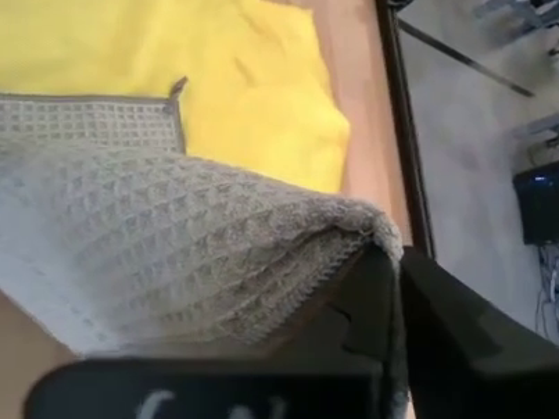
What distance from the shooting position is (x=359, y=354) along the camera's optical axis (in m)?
0.061

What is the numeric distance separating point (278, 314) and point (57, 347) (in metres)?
0.229

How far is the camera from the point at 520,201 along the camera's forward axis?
105.76 inches

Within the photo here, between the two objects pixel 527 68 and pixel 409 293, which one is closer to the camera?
pixel 409 293

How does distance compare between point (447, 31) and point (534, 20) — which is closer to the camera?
point (447, 31)

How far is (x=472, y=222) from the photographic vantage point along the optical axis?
2276mm

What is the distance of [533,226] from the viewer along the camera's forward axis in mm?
2609

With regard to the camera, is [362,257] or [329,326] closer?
[329,326]

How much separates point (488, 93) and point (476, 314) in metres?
3.121

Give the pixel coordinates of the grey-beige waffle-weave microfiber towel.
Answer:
[135,237]

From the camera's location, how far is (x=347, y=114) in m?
0.502

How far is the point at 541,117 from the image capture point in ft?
10.745

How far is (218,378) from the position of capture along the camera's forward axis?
0.036 meters

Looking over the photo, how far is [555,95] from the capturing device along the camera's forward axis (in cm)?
359.0

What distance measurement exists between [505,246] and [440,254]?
27.40 inches

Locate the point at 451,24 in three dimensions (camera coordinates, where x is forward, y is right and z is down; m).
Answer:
(2.658, 1.071, -1.157)

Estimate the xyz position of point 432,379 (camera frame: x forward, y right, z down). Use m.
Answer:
(0.072, 0.025, 0.028)

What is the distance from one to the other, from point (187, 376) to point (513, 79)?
3645 mm
